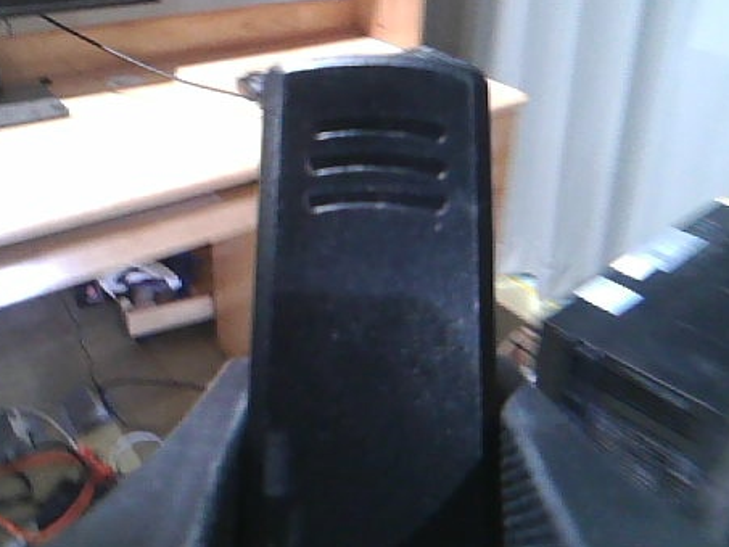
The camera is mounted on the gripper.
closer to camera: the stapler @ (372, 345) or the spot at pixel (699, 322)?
stapler @ (372, 345)

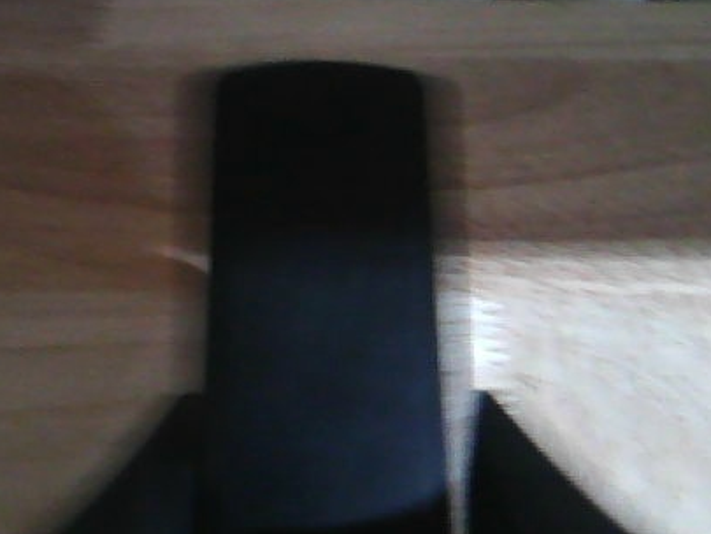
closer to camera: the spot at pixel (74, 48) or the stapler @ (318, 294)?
stapler @ (318, 294)

